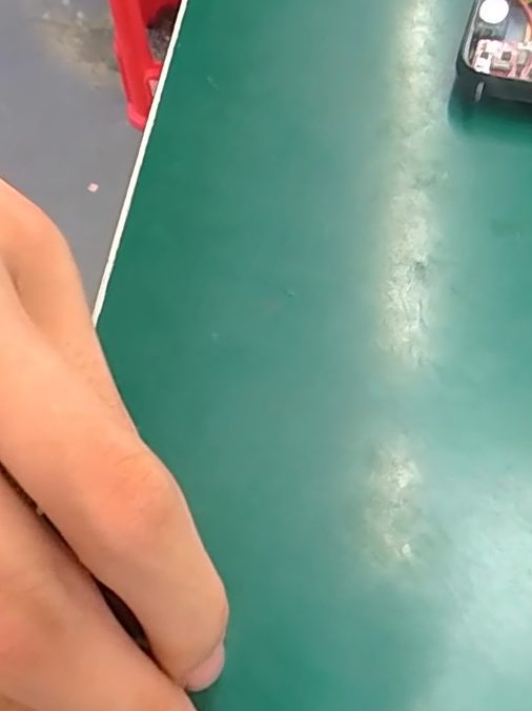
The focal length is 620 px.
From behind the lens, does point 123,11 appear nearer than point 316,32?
No

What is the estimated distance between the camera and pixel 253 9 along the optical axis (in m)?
0.190

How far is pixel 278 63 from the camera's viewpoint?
0.181 m

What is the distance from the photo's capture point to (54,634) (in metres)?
0.086

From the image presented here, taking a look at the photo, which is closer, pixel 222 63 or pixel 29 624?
pixel 29 624

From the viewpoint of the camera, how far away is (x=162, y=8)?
1153 mm

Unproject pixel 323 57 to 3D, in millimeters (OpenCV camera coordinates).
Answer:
(17, -88, 177)

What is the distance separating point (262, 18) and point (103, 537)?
16.9 cm

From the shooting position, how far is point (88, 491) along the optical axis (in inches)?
3.20

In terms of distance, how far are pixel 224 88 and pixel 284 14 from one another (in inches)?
1.30

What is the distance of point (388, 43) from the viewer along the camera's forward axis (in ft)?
0.577

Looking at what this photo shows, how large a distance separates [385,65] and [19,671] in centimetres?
16.9

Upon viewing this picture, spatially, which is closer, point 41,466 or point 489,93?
point 41,466

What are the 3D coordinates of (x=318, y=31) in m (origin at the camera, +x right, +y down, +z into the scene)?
(0.016, -0.098, 0.180)

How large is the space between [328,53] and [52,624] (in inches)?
6.43

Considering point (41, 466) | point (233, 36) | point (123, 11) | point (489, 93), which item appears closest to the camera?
point (41, 466)

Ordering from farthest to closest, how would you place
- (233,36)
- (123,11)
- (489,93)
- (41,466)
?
(123,11)
(233,36)
(489,93)
(41,466)

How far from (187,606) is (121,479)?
0.95 inches

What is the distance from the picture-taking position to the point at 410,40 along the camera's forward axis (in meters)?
0.174

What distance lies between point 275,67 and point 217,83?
0.019m

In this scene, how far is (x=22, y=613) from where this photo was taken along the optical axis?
8.4 cm

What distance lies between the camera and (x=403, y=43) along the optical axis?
175 mm

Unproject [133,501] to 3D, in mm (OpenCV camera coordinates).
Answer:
(-18, 19, 84)
